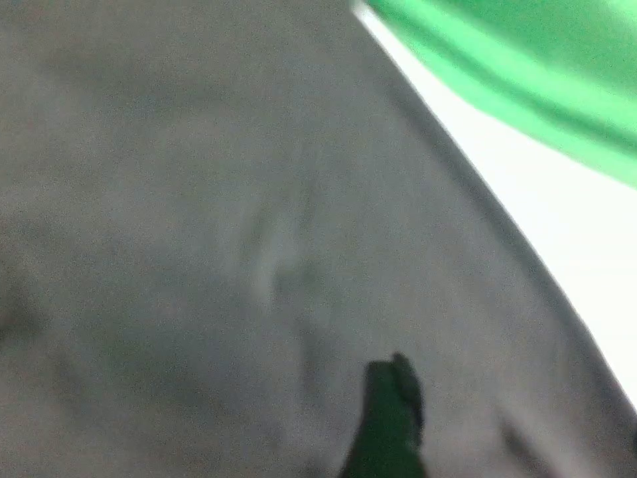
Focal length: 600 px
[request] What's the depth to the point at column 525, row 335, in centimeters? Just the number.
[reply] 25.2
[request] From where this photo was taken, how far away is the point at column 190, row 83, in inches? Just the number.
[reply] 9.8
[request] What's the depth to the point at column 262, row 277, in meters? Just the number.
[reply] 0.239
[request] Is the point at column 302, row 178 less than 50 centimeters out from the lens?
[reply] yes
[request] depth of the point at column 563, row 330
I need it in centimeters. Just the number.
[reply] 25.5
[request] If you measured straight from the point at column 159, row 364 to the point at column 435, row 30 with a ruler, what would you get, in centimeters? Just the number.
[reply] 17.9
